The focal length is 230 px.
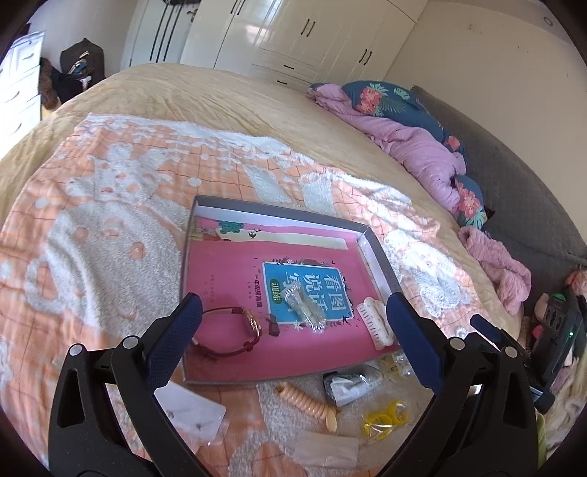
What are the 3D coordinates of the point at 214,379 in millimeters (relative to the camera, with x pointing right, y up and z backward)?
(-74, -135, -171)

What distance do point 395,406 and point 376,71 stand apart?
314.0 cm

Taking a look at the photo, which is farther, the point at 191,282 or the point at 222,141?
the point at 222,141

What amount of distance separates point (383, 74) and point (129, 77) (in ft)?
9.22

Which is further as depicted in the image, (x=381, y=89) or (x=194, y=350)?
(x=381, y=89)

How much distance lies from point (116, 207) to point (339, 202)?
409 millimetres

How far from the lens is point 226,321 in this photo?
0.22 metres

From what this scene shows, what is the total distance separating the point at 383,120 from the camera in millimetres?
1144

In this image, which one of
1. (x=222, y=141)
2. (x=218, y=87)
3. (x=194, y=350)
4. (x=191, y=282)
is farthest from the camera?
(x=218, y=87)

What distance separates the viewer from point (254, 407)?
0.546ft

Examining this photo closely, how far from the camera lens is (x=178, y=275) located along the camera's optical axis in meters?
0.23

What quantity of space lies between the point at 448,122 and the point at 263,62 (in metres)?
1.93

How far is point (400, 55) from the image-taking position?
1.95m

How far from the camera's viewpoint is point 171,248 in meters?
0.25

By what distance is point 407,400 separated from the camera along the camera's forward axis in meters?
0.22

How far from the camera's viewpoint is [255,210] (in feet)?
1.05

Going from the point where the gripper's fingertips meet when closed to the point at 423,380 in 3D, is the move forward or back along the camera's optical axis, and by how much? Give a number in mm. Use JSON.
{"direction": "back", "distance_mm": 68}

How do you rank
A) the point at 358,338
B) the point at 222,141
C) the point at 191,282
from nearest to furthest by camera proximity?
the point at 191,282, the point at 358,338, the point at 222,141

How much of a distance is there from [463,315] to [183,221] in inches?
23.44

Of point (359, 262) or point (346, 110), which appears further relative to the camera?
point (346, 110)

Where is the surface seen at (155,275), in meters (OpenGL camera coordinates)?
(-0.156, -0.046, -0.218)

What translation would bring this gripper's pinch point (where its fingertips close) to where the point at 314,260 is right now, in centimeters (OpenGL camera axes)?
(3.1, -0.4, -20.2)

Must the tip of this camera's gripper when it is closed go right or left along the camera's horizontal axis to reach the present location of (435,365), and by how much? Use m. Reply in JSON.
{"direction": "right", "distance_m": 0.050}

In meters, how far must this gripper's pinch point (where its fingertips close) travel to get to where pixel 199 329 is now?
0.13

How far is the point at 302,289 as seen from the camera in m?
0.26

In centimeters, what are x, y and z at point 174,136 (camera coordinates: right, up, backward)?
(-26.1, 21.5, -41.3)

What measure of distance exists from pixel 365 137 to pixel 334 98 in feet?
1.19
